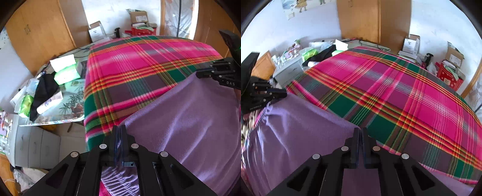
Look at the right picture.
**Question:** How far back from the lens is the spot at (x=400, y=83)? A rough figure will do.
**Answer:** 19cm.

**Question:** How far back from the lens is the plaid blanket near (x=399, y=93)? A rough figure will do.
**Answer:** 17cm.

**Question:** How far back from the lens is the spot at (x=371, y=55)? A rough figure will do.
**Answer:** 27cm.

**Question:** How far back from the lens is the spot at (x=389, y=142)? A rough figure will do.
**Answer:** 12cm.

**Question:** How far back from the lens is the spot at (x=326, y=99)? A rough figure will do.
**Answer:** 17cm.

